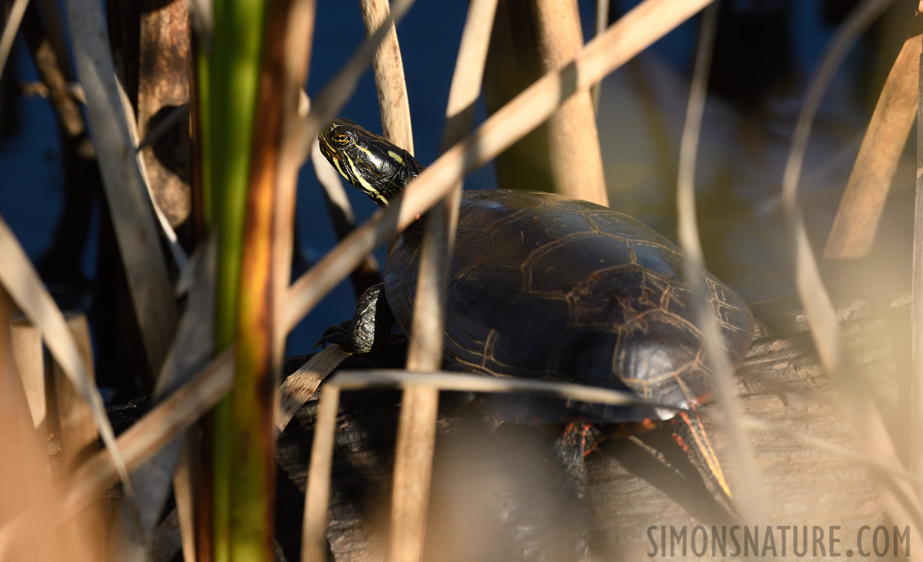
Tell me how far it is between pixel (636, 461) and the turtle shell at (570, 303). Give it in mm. 63mm
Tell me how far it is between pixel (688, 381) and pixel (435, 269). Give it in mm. 132mm
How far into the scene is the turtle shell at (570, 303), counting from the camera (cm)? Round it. 29cm
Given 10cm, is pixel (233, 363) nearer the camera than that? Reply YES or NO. NO
